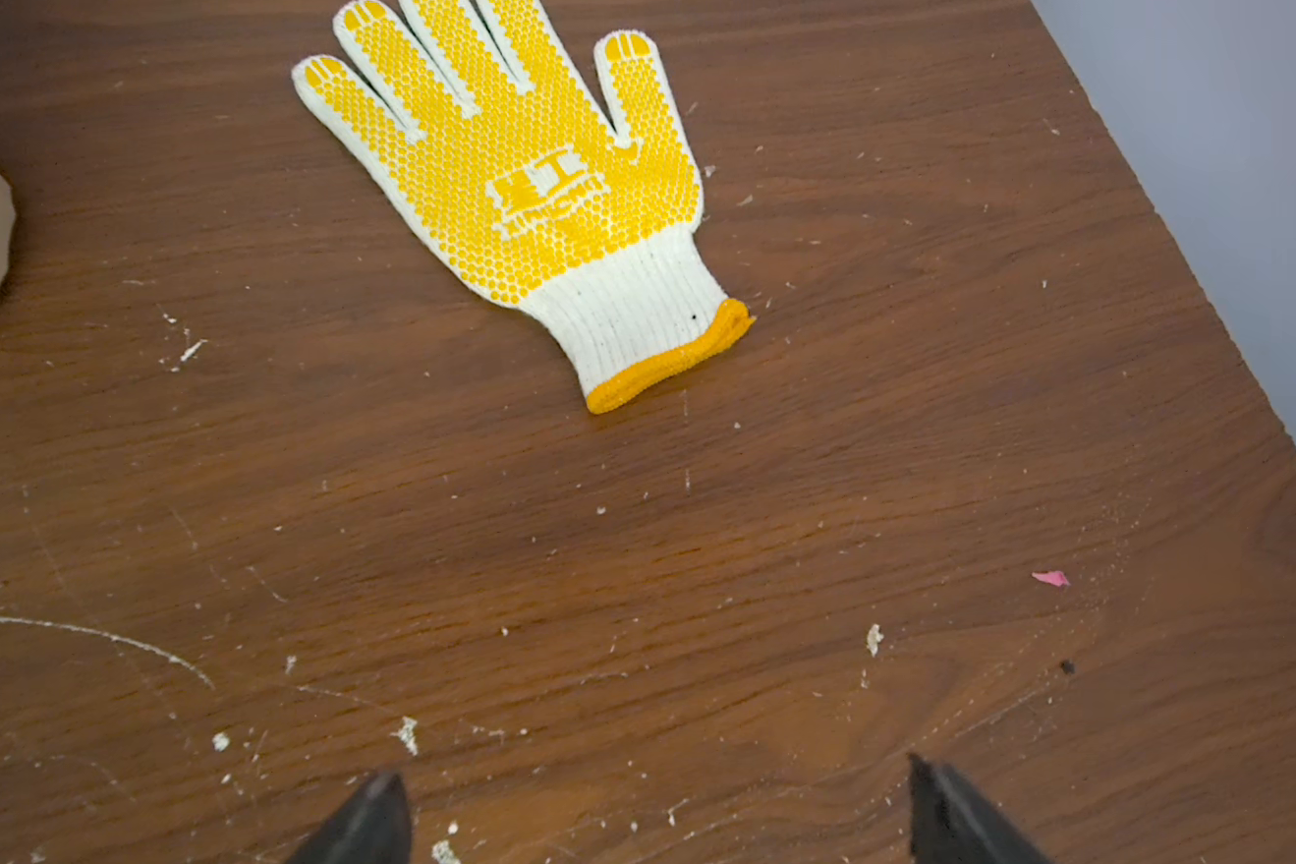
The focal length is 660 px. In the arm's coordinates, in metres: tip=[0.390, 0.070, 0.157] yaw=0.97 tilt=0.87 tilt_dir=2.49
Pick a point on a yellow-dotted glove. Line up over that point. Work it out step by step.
Yellow-dotted glove: pixel (555, 201)
Spot straight below the gripper: (620, 769)
Error right in the image ≈ -0.032 m
Error up in the image ≈ 0.206 m
Image right, in the arm's axes = (cos(yaw), sin(yaw)) = (cos(0.97), sin(0.97)) = (0.565, 0.825)
Image up, in the arm's axes = (-sin(yaw), cos(yaw)) = (-0.825, 0.565)
Move = error right × image right + error up × image up = -0.032 × (0.565, 0.825) + 0.206 × (-0.825, 0.565) = (-0.188, 0.090) m
New position = tip + move = (0.390, 0.070) + (-0.188, 0.090) = (0.202, 0.160) m
Distance to move = √((-0.188)² + 0.090²) = 0.208 m
Lined up before the move (within 0.02 m)? 0.208 ≥ 0.02, so no
